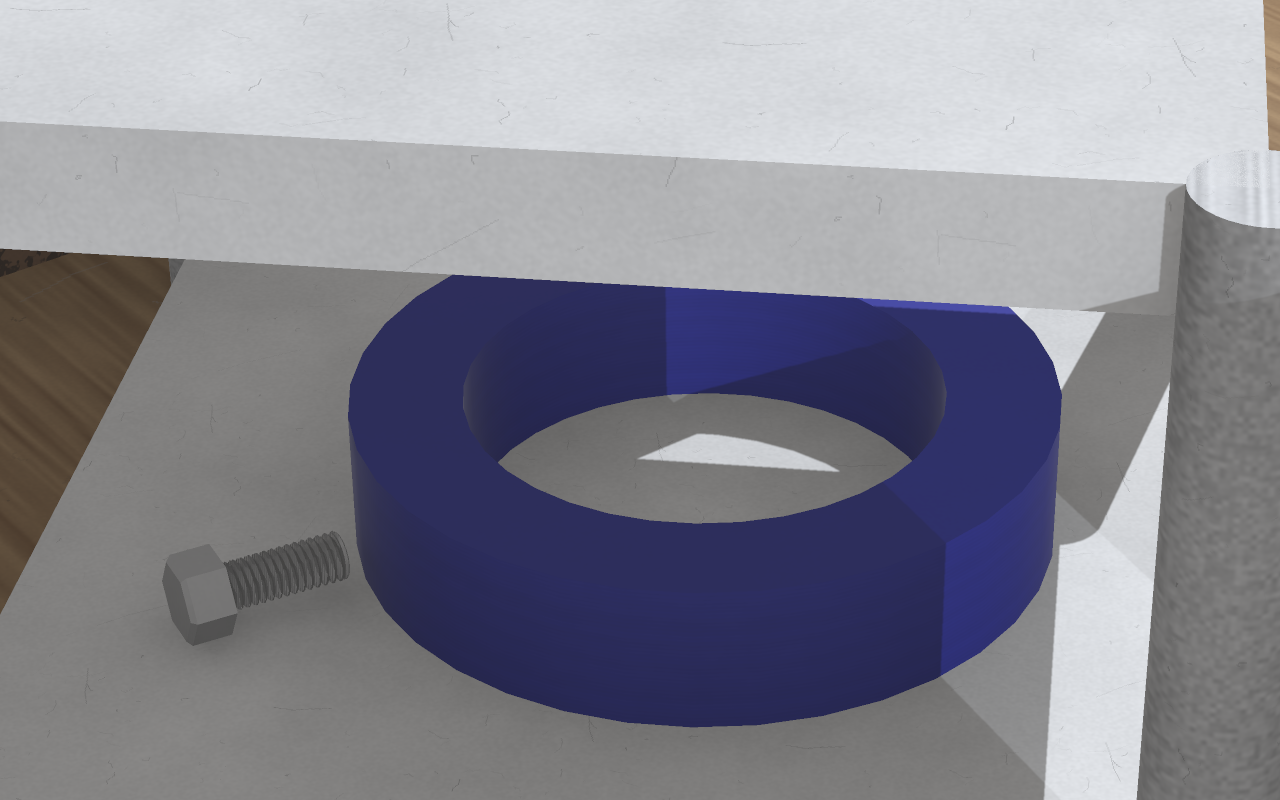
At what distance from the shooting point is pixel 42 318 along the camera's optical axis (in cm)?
63.1

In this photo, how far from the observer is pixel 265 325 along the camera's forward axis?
1.964 ft

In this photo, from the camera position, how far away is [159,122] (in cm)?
33.7

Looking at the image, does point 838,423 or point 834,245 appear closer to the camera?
point 834,245

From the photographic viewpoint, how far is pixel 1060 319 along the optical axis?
0.597 meters

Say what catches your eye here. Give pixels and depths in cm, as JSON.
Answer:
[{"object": "bolt", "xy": [244, 582], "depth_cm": 51.6}]

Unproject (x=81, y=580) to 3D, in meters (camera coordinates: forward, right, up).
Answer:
(0.532, -0.088, -0.028)

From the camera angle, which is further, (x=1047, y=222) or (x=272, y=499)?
(x=272, y=499)

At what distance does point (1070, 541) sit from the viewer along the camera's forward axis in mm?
537

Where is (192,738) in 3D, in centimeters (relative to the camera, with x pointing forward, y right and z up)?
(49.7, -6.6, -5.0)

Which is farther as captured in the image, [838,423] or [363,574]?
[838,423]

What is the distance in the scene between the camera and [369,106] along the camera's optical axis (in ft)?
1.113

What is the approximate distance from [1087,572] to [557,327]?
0.319 ft

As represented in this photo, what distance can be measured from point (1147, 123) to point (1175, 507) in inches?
1.50

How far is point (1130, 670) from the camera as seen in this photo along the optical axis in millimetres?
508

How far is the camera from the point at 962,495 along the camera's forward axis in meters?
0.505

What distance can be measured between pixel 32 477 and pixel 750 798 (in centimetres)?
16.4

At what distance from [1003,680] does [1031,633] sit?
13 millimetres
